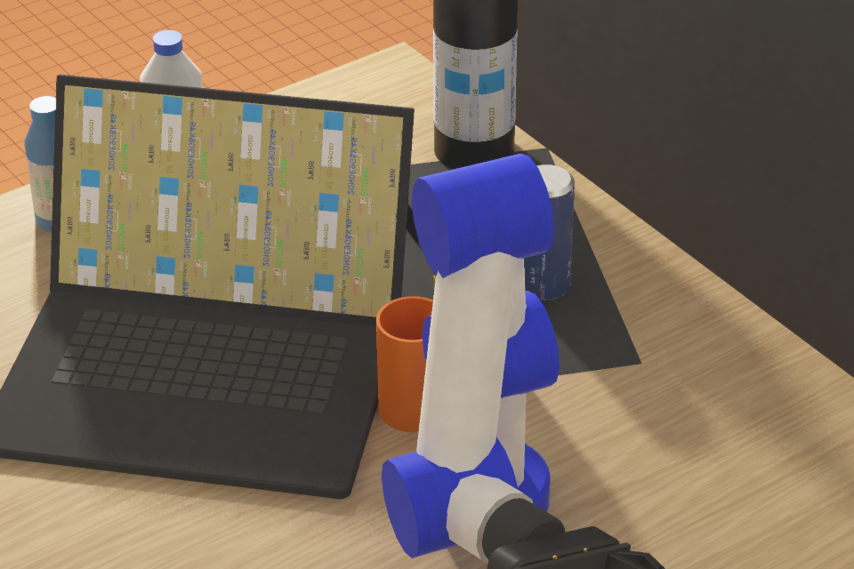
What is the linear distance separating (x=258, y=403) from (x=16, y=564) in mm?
280

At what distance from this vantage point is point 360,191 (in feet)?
7.01

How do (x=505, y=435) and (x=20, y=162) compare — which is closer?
(x=505, y=435)

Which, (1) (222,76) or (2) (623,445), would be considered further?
(1) (222,76)

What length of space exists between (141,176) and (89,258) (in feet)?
0.33

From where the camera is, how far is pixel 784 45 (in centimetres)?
230.3

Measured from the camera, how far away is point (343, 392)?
2088 mm

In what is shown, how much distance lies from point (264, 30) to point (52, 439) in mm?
2223

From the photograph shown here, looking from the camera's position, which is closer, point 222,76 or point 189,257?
point 189,257

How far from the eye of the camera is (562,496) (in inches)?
78.44

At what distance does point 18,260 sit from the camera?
2272 millimetres

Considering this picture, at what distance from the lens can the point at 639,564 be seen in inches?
69.82

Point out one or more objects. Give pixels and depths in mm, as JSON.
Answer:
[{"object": "laptop", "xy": [213, 285], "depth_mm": 2183}]

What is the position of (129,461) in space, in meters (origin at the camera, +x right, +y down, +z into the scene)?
(-0.270, 0.161, 2.014)

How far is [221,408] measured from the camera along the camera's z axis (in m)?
2.07

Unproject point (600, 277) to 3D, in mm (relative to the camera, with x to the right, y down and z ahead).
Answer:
(176, -7, 2243)

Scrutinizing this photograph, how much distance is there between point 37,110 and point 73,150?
0.283 ft

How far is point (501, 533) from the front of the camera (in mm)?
1758
